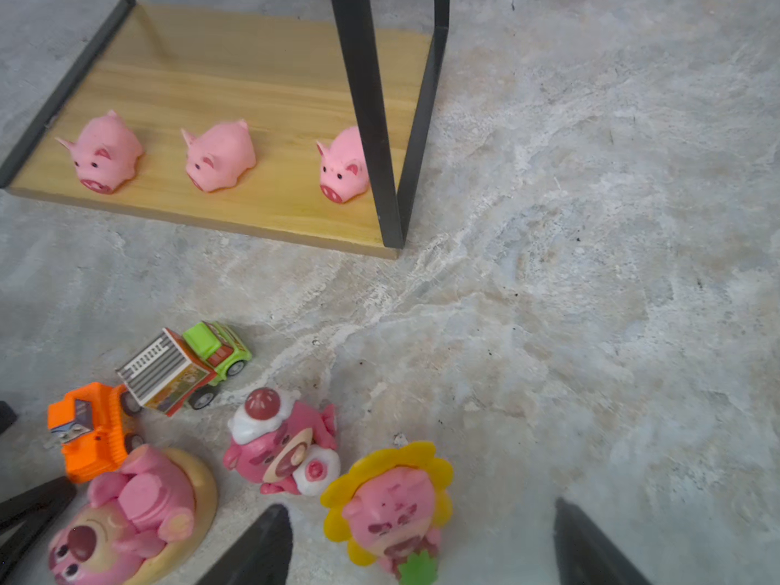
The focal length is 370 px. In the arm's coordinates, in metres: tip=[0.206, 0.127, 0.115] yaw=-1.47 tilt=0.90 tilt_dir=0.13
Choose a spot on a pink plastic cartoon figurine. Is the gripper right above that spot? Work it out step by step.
Pink plastic cartoon figurine: at (105, 153)
Where the gripper would land: (424, 513)
Gap right in the image ≈ -0.201 m
Gap up in the image ≈ 0.193 m
Image right, in the arm's axes = (cos(yaw), sin(yaw)) = (cos(-1.47), sin(-1.47)) = (0.101, -0.995)
Image up, in the arm's axes = (-sin(yaw), cos(yaw)) = (0.995, 0.101)
Move = gap right * image right + gap up * image up = -0.201 * (0.101, -0.995) + 0.193 * (0.995, 0.101) = (0.172, 0.219) m
New position = tip + move = (0.206, 0.127) + (0.172, 0.219) = (0.378, 0.346) m
Length of the move = sqrt(0.172^2 + 0.219^2) = 0.278 m
Lined up (within 0.02 m)? 0.278 >= 0.02, so no
